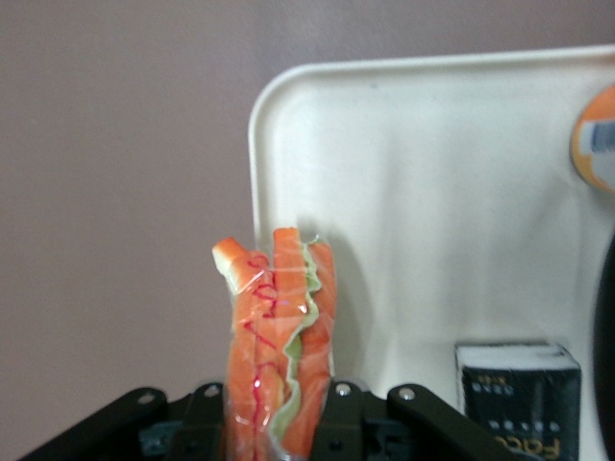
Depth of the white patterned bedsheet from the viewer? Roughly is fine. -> I don't see the white patterned bedsheet anywhere in the frame.
